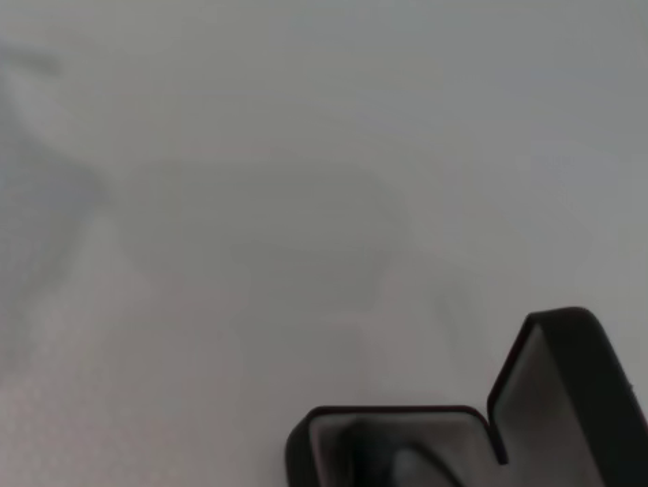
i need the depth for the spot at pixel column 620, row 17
58.8 cm
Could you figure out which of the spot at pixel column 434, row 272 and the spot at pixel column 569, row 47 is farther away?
the spot at pixel column 569, row 47
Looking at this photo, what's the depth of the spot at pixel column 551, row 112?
46.1 cm
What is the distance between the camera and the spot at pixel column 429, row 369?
30.4 cm
